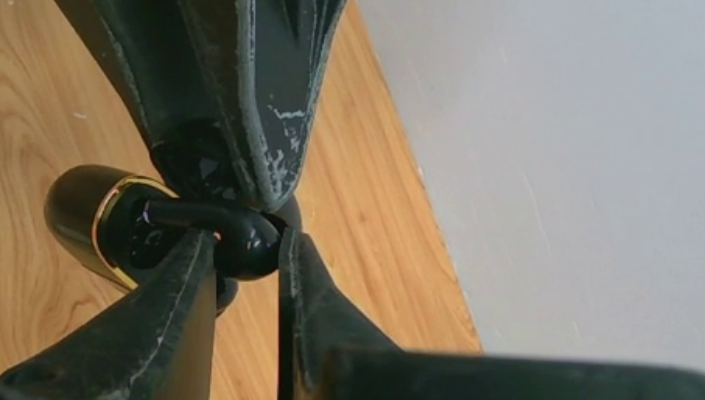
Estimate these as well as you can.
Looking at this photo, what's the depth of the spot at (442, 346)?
Around 559 mm
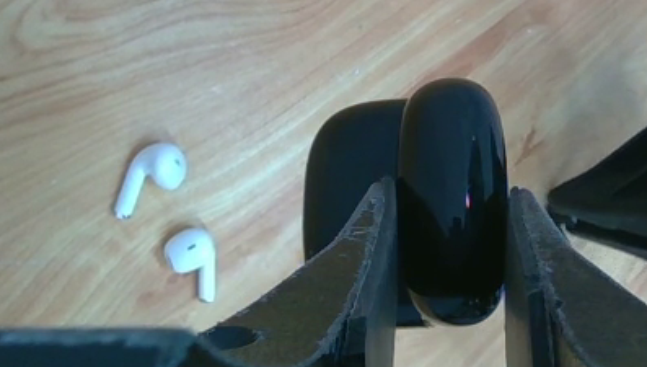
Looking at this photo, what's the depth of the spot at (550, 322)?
Around 82 mm
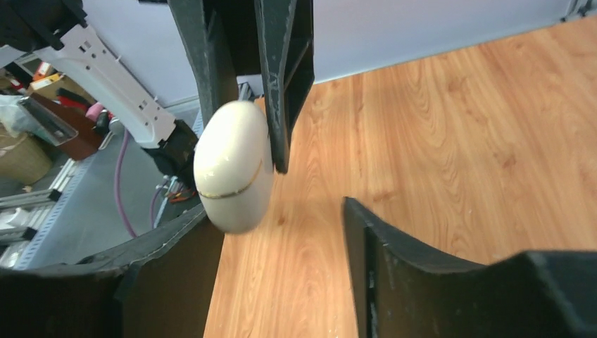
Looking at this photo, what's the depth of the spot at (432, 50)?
Around 673 mm
